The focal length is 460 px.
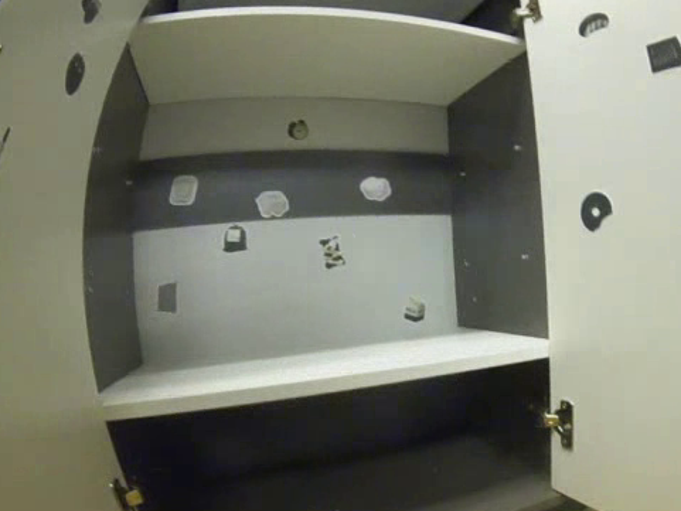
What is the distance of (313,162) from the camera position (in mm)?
681

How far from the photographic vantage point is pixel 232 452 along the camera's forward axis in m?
0.573

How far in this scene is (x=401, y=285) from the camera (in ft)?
2.239

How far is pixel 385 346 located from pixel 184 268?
31.0 centimetres

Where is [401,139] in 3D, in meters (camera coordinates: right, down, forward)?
(0.087, -0.215, 0.715)

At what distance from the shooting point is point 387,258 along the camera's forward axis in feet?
2.241

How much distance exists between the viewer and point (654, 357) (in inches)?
11.50

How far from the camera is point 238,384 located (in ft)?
1.270

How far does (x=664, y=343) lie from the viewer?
28.3cm

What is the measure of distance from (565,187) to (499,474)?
0.400m

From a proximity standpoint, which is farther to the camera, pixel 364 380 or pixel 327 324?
pixel 327 324

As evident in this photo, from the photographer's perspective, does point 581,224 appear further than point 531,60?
No

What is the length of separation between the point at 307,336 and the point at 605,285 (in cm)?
41.9

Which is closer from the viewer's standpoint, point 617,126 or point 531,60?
point 617,126

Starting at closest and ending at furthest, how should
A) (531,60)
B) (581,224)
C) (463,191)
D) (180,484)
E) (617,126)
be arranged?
(617,126) < (581,224) < (531,60) < (180,484) < (463,191)

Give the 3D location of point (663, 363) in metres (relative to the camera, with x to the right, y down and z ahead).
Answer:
(0.253, 0.090, 0.281)

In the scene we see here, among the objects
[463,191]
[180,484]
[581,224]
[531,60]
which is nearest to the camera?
[581,224]

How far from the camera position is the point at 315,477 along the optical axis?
21.01 inches

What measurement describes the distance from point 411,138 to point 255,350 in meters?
0.440

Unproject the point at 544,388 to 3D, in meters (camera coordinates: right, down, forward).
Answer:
(0.224, 0.167, 0.445)

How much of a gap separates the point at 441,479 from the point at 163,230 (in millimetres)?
537

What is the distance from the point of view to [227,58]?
54.0 cm

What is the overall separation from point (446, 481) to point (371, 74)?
0.638 metres
